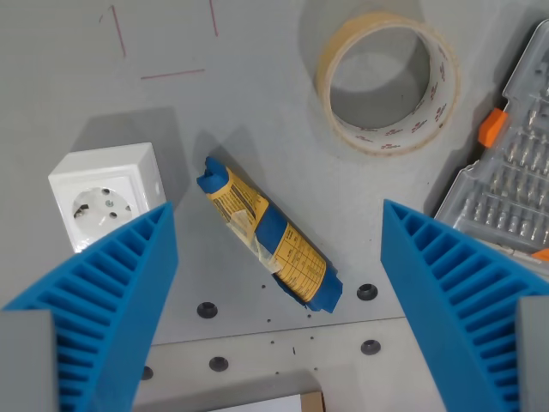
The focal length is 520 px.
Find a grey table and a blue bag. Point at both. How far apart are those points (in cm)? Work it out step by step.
Grey table: pixel (257, 112), depth ≈ 37.7 cm
Blue bag: pixel (268, 233), depth ≈ 39.4 cm
Difference in the image plane ≈ 9.0 cm
Depth difference = 39.4 - 37.7 = 1.7 cm
Straight-line distance = sqrt(difference in the image plane^2 + depth difference^2) = sqrt(9.0^2 + 1.7^2) = 9.2 cm
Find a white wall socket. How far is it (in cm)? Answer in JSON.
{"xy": [107, 193], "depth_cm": 36.8}
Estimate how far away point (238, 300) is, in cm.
44.9
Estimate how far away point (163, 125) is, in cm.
37.9
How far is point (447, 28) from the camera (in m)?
0.356
